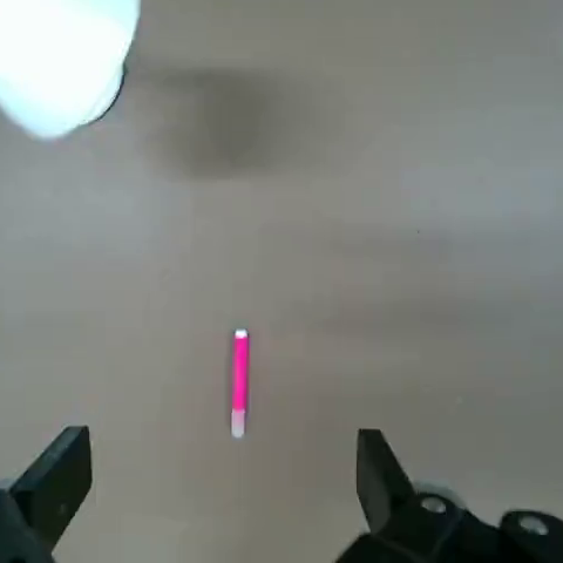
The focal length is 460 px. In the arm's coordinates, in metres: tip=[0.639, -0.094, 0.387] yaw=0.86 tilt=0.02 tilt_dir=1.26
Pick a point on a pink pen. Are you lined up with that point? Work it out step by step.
Pink pen: pixel (241, 380)
Spot straight below the gripper: (242, 292)
Gap right in the image: about -0.003 m
Gap up in the image: about -0.107 m
Image right, in the arm's axes = (cos(yaw), sin(yaw)) = (cos(0.86), sin(0.86)) = (0.652, 0.758)
Image up, in the arm's axes = (-sin(yaw), cos(yaw)) = (-0.758, 0.652)
Move = gap right * image right + gap up * image up = -0.003 * (0.652, 0.758) + (-0.107) * (-0.758, 0.652) = (0.079, -0.072) m
Target = tip + move = (0.639, -0.094) + (0.079, -0.072) = (0.718, -0.166) m
Distance to move = sqrt(0.079^2 + (-0.072)^2) = 0.107 m
Lined up (within 0.02 m)? 0.107 >= 0.02, so no
